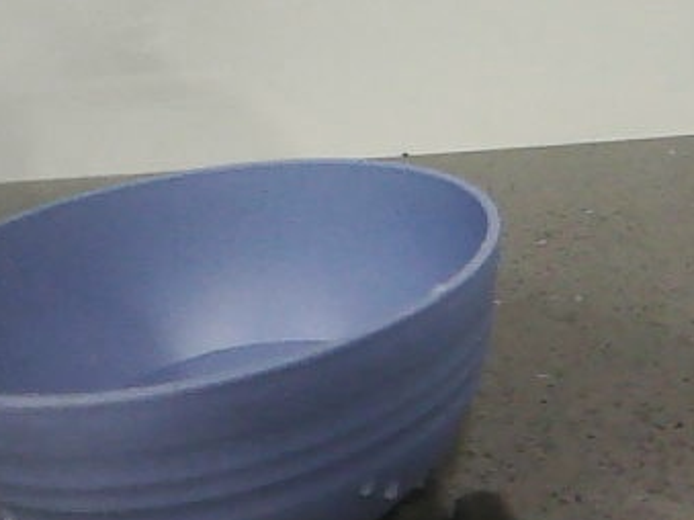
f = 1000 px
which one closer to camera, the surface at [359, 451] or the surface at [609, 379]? the surface at [359, 451]
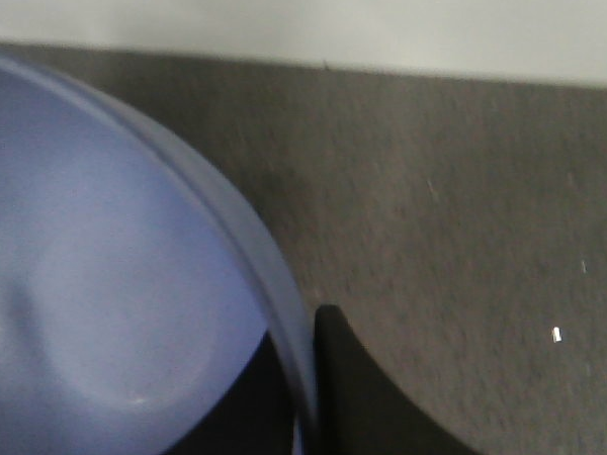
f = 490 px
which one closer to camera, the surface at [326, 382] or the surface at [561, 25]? the surface at [326, 382]
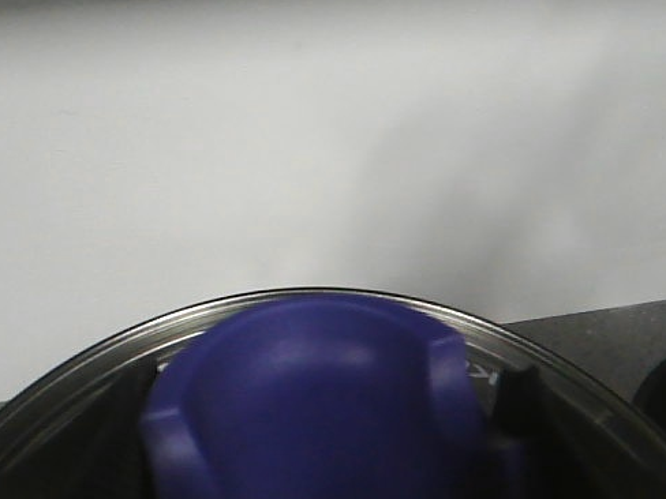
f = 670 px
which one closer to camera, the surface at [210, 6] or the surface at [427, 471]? the surface at [427, 471]
